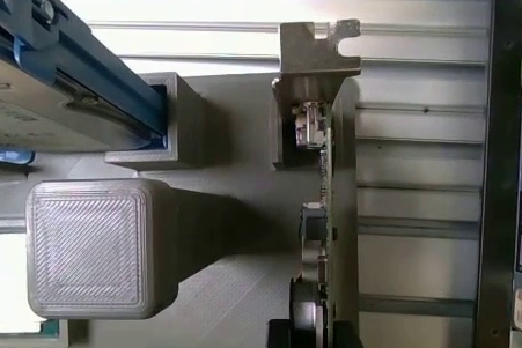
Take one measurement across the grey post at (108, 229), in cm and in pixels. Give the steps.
Actual size ≈ 2.8 cm
Endpoints: (108, 179), (108, 319)
Size in pixels = 319 - 179 = 140 px
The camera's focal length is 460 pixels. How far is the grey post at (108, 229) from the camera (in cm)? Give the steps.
Distance from the camera = focal length · actual size / size in pixels = 460 · 2.8 / 140 = 9.2 cm
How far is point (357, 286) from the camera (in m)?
0.232
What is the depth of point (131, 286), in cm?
9.1
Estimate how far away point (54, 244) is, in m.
0.092
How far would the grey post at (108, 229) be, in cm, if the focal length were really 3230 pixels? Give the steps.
Distance from the camera = focal length · actual size / size in pixels = 3230 · 2.8 / 140 = 64.6 cm
